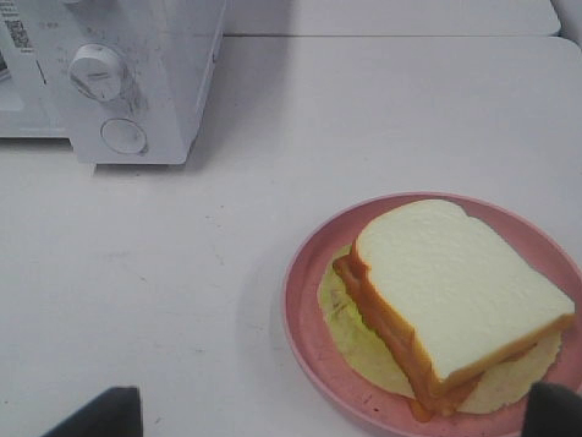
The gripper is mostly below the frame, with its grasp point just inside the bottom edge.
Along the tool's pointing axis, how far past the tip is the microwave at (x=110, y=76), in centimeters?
36.3 centimeters more.

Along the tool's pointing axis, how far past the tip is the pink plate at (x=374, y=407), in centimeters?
22.6 centimeters more.

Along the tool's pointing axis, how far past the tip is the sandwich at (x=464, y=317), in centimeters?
23.4 centimeters more.

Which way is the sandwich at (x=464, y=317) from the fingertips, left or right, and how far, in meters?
About 0.085 meters to the right, I think.

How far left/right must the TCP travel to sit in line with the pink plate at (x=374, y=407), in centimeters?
Roughly 3.1 centimeters to the right.

